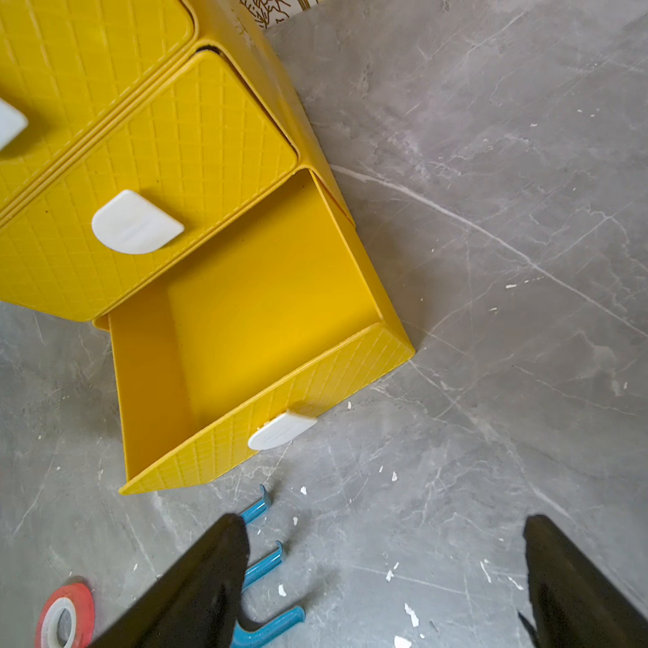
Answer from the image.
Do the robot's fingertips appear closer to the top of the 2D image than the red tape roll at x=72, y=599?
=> yes
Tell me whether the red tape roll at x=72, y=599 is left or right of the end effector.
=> left
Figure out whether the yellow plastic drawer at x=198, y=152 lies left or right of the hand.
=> left
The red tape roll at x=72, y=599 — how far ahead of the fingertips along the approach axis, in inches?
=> 3.9 in
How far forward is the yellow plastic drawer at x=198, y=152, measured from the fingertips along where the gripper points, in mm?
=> 145 mm
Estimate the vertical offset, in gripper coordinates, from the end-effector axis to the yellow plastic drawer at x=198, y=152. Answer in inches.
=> up: 3.1 in
